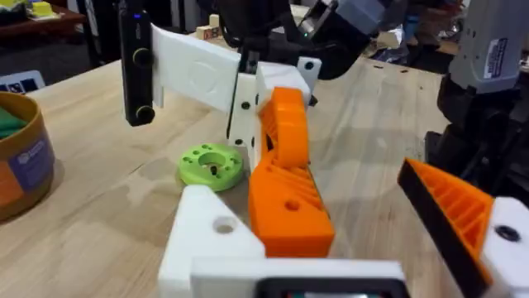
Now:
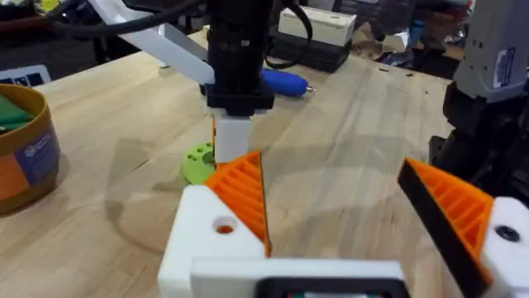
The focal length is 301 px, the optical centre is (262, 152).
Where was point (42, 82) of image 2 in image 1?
[36, 88]
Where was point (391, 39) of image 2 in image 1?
[385, 35]
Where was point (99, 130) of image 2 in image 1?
[94, 134]
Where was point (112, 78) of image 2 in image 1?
[106, 82]
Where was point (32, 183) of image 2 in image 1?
[26, 190]
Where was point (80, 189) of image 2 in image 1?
[76, 195]
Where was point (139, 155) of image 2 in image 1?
[134, 158]
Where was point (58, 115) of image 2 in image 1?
[51, 121]
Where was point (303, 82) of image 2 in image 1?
hidden
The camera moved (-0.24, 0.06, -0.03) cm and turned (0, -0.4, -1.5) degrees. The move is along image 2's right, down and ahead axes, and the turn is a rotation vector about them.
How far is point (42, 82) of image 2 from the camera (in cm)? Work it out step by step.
Match in image 1: (36, 88)
Lens distortion: small
With the camera's turn undone = (36, 88) rotated by (0, 0.4, 1.5) degrees = (41, 82)
Parallax in x = 41 - 42 = -1 px, too small to triangulate
Estimated depth ~ 132.4 cm
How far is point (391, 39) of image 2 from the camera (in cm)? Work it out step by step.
Match in image 1: (385, 35)
Lens distortion: small
With the camera's turn undone = (385, 35) rotated by (0, 0.4, 1.5) degrees = (390, 38)
Parallax in x = 390 - 391 = -1 px, too small to triangulate
Estimated depth ~ 159.0 cm
